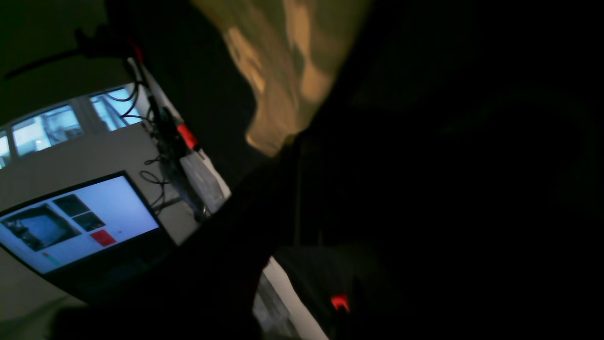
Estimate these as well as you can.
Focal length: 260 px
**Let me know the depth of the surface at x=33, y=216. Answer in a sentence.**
The photo places the surface at x=33, y=216 at a depth of 29 inches.

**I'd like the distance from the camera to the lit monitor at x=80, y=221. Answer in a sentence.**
The z-distance from the camera to the lit monitor at x=80, y=221 is 32 inches.

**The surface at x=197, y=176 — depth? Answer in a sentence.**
The distance between the camera and the surface at x=197, y=176 comes out to 20 inches.

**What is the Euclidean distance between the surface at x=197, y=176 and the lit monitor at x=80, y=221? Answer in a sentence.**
The Euclidean distance from the surface at x=197, y=176 to the lit monitor at x=80, y=221 measures 24 inches.

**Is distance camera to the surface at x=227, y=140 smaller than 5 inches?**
No

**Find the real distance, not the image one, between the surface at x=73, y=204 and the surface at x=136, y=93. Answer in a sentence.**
The surface at x=73, y=204 and the surface at x=136, y=93 sit about 15 inches from each other.

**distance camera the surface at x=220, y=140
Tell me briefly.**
The surface at x=220, y=140 is at a depth of 12 inches.

